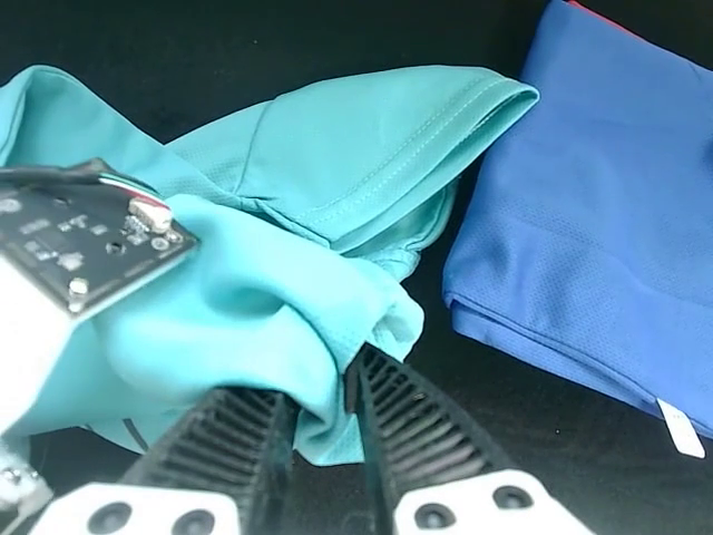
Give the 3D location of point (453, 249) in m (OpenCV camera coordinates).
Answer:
(0.043, -0.005, 0.210)

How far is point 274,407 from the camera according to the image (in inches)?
4.07

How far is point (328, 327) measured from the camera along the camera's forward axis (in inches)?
4.80

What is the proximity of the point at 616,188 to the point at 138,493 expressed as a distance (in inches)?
8.05

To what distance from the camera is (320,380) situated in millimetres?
117

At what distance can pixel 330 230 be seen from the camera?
18.2 cm

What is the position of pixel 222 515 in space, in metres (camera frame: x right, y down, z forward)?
(-0.018, 0.036, 0.073)

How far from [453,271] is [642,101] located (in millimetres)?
114

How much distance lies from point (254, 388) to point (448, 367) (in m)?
0.137

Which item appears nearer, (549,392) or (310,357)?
(310,357)

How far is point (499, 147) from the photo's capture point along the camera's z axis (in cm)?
21.4

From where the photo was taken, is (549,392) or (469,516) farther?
(549,392)

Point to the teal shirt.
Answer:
(368, 168)

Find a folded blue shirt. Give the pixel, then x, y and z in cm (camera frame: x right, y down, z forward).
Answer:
(602, 201), at (10.2, -2.4, 20.7)

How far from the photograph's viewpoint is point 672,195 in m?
0.212

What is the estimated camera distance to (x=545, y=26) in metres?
0.241

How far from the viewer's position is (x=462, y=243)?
20.6 centimetres

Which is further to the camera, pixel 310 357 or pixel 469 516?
pixel 310 357

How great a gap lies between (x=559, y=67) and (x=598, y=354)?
0.125 meters
